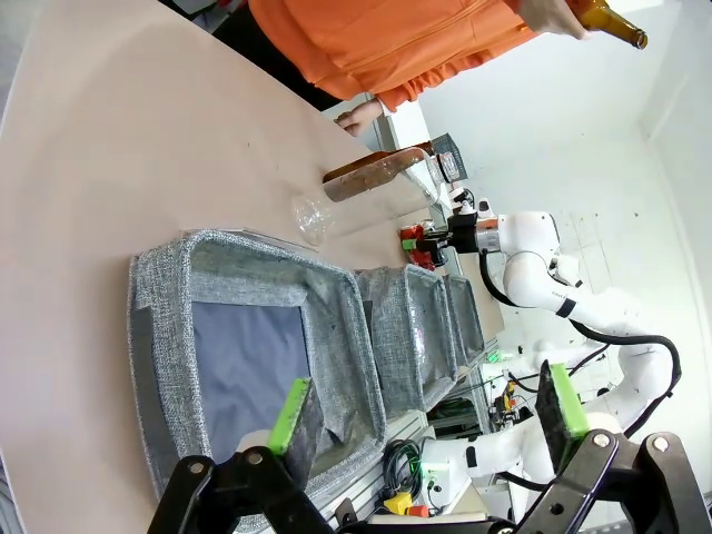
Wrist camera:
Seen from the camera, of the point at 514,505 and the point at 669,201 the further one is the point at 669,201.
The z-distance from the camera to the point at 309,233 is 0.58 m.
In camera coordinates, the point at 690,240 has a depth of 2.51 m.
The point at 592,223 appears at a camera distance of 2.92 m.
